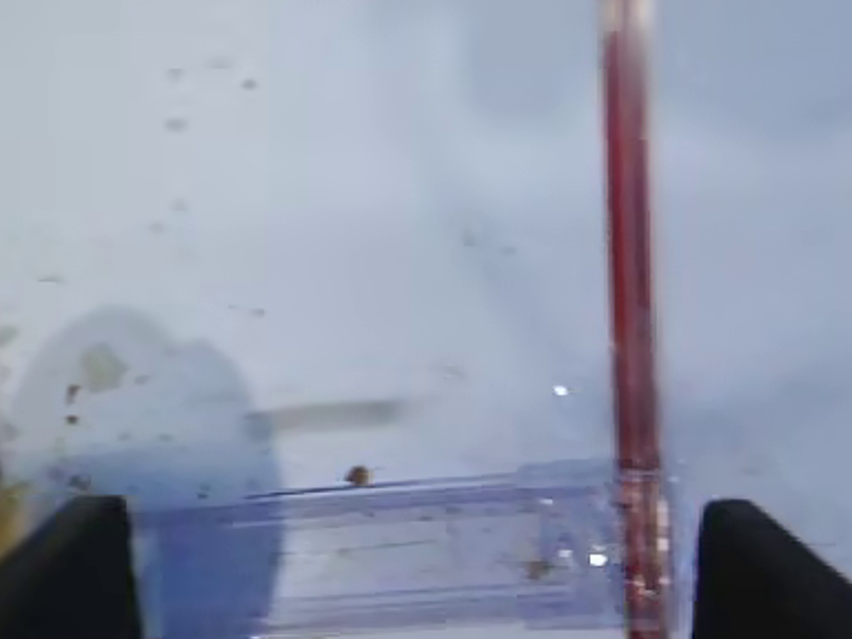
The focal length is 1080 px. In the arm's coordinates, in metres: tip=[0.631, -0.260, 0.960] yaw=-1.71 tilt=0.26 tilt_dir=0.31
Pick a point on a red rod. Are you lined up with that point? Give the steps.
Red rod: pixel (626, 229)
Spot straight below the gripper: (478, 331)
Gap right in the image ≈ 0.035 m
Gap up in the image ≈ 0.025 m
Image right, in the arm's axes = (cos(yaw), sin(yaw)) = (cos(-1.71), sin(-1.71)) = (-0.139, -0.990)
Image up, in the arm's axes = (-sin(yaw), cos(yaw)) = (0.990, -0.139)
Move = gap right × image right + gap up × image up = 0.035 × (-0.139, -0.990) + 0.025 × (0.990, -0.139) = (0.020, -0.038) m
Goal = tip + move = (0.631, -0.260) + (0.020, -0.038) = (0.651, -0.298) m
Distance to move = √(0.020² + (-0.038)²) = 0.043 m
Lined up (within 0.02 m)? 0.043 ≥ 0.02, so no
